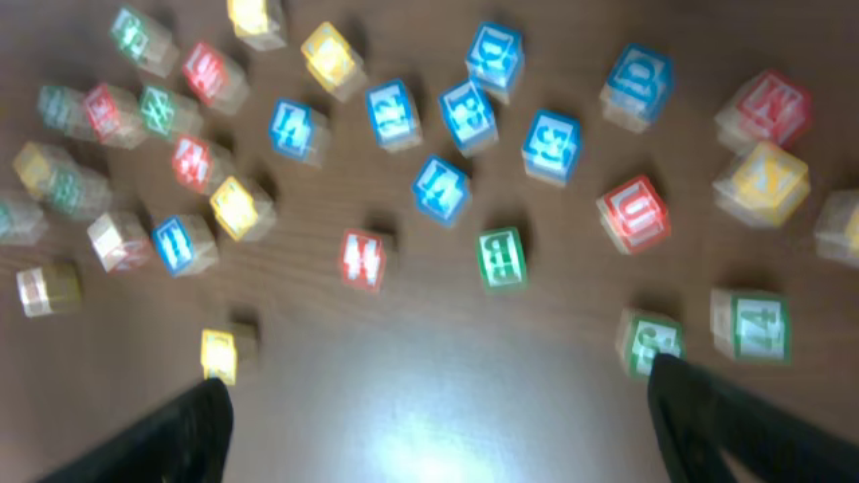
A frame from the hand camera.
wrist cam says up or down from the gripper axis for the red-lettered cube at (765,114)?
up
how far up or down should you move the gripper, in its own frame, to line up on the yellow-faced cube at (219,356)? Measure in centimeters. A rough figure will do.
16 down
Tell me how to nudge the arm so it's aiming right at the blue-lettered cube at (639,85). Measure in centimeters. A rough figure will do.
13 right, 5 up
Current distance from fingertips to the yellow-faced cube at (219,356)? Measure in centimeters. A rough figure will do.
31
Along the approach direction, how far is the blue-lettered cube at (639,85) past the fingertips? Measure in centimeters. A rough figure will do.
22
